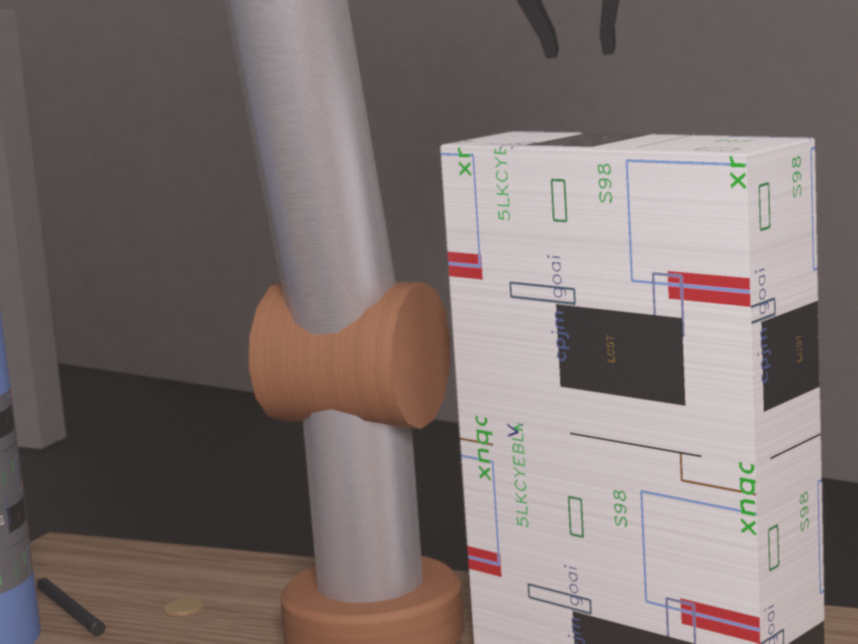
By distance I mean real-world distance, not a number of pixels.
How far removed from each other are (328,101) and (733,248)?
225mm

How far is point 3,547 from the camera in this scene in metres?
0.976

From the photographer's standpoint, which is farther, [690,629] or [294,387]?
[294,387]

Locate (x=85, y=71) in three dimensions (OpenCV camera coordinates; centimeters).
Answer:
(-89.6, -65.2, 434.5)

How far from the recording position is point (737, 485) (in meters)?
0.794

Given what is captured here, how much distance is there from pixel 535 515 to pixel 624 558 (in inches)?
2.31

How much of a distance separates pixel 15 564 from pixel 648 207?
1.456ft

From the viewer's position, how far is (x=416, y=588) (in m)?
0.953

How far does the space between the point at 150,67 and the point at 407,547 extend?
3401mm

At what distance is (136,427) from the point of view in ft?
12.935

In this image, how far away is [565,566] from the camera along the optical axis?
2.885ft

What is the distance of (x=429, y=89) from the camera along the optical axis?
3638mm

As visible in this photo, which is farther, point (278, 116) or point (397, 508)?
point (397, 508)

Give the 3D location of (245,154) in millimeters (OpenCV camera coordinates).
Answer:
(-443, -405, 4036)

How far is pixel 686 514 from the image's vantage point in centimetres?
81.8

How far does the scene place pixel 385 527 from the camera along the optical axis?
3.057 ft

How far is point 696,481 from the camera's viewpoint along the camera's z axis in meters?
0.810

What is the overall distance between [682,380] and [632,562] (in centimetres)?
10.6

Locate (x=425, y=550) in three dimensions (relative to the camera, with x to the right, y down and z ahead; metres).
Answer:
(-0.007, 0.408, 2.982)

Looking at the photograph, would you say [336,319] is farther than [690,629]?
Yes

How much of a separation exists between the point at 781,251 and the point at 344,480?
0.282 metres
